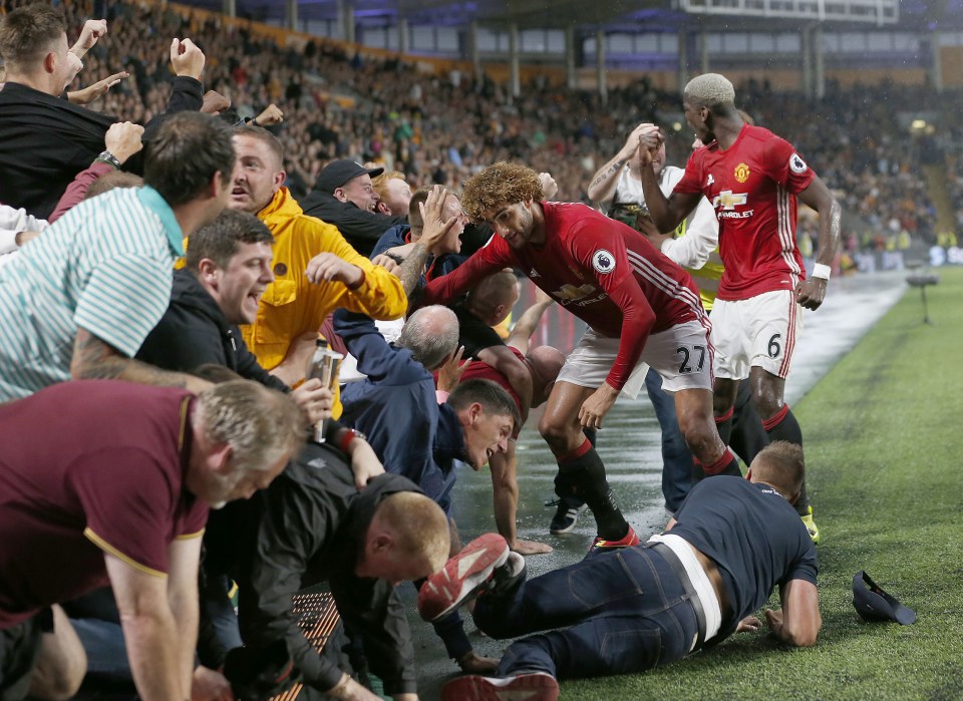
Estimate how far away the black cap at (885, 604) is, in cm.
449.6
